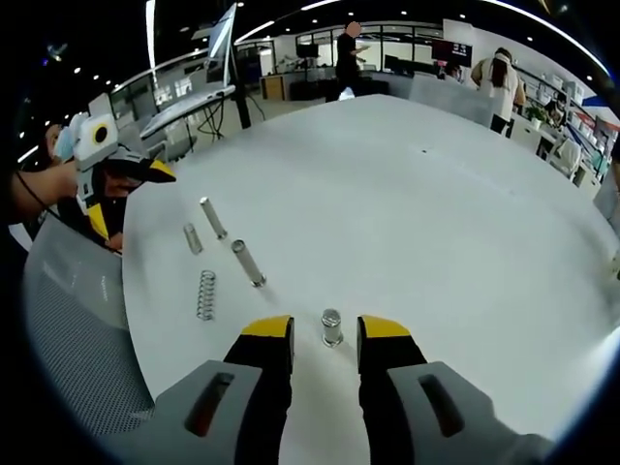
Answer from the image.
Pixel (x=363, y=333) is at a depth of three inches.
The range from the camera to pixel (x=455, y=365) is five inches.
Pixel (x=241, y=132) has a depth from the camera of twenty-two inches.
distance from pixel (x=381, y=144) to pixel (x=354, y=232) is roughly eleven inches
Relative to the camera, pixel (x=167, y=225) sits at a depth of eleven inches.
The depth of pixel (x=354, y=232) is nine inches.
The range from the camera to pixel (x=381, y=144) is sixteen inches.
